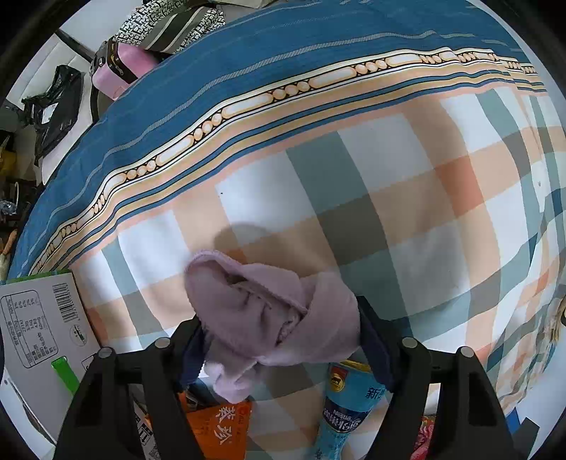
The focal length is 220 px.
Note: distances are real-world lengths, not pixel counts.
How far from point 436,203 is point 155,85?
0.184m

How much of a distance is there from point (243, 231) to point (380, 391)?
0.117 m

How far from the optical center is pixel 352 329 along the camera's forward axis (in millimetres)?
88

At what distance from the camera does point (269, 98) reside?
93mm

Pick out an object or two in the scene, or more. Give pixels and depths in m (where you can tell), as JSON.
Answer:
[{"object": "bunched mauve soft cloth", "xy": [262, 311], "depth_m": 0.087}, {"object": "light blue Nestle pouch", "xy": [348, 407], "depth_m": 0.094}, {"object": "orange packet", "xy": [226, 431]}, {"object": "checked bedsheet", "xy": [389, 198], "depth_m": 0.090}, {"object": "white printed carton", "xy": [38, 325]}, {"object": "pink suitcase", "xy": [120, 67]}]

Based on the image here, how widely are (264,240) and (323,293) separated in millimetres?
35

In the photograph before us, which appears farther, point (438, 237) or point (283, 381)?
point (283, 381)

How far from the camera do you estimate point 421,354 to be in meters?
0.060

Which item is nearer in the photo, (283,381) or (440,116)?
(440,116)

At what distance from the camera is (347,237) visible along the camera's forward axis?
0.314ft

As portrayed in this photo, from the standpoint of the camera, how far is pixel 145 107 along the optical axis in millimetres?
101

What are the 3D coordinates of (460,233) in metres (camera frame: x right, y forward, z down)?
(0.090, 0.084, -0.003)

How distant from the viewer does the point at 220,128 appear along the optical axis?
9.6 cm

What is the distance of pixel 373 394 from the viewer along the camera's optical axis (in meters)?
0.093

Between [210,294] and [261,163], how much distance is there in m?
0.063

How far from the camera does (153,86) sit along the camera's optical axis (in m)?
0.100

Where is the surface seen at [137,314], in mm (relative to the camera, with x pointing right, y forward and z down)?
(-91, 106, 46)
